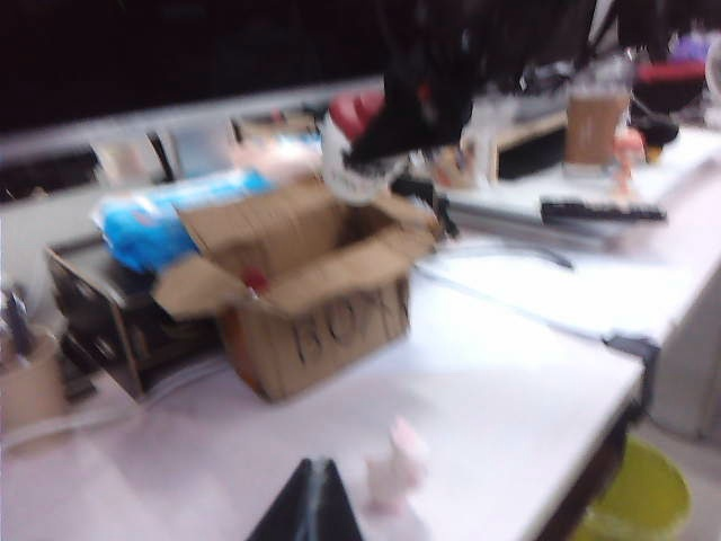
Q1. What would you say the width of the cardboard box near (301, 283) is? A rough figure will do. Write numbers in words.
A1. Two hundred thirty-seven millimetres.

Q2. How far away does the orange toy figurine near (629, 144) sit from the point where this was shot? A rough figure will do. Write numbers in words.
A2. Eight hundred fourteen millimetres.

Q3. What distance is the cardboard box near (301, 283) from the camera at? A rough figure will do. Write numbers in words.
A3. Four hundred thirty-two millimetres.

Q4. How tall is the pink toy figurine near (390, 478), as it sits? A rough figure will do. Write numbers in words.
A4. Sixty-seven millimetres.

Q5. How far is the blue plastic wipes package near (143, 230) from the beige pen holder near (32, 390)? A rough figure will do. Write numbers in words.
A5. One hundred seventy millimetres.

